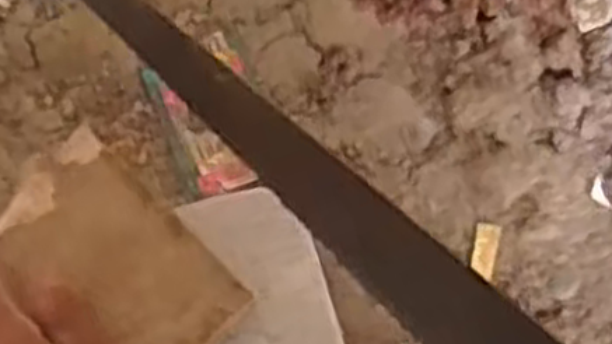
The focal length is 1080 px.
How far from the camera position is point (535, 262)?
28.22 inches

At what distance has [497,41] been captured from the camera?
2.427 feet

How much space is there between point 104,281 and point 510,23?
0.385 meters

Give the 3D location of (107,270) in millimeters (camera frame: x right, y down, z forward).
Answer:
(-87, 43, 472)

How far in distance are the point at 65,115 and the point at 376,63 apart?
22.2 cm

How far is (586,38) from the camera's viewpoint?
29.03 inches

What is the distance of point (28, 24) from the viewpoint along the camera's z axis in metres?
0.776

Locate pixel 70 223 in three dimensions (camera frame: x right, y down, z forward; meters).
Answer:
(-0.105, 0.023, 0.480)

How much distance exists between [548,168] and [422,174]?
8.4 centimetres

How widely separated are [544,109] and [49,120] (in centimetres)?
34.0

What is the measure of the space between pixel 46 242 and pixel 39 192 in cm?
2.7

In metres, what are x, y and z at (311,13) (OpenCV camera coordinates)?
(0.004, -0.113, 0.766)

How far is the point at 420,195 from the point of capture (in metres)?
0.731

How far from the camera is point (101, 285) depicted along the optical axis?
1.539 feet

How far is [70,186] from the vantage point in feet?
1.602

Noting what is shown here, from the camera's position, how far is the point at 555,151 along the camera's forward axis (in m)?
0.718

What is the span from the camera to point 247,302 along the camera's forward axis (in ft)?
1.543
